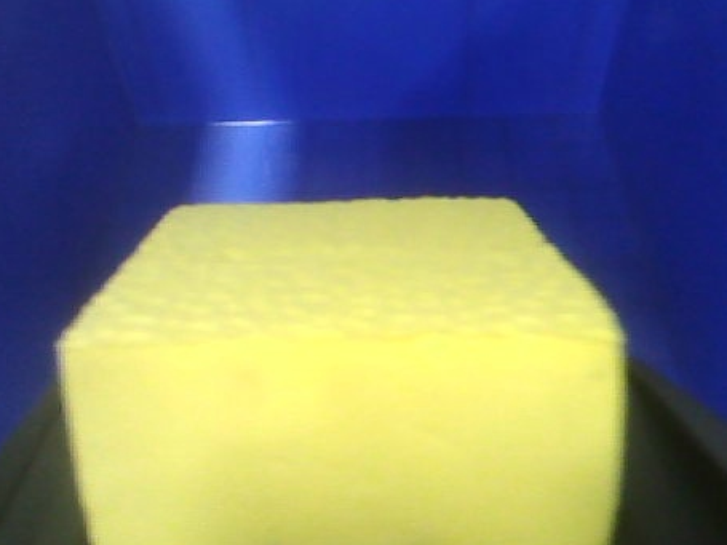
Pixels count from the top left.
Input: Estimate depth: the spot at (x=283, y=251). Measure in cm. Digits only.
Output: 10
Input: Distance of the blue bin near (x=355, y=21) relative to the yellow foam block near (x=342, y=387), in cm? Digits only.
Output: 43
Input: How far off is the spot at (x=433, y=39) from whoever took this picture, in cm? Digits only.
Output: 48
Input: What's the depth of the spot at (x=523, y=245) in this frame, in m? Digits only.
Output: 0.10
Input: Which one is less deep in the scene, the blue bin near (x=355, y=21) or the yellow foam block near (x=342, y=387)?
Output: yellow foam block
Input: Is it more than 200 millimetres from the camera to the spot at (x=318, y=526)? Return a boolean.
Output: False
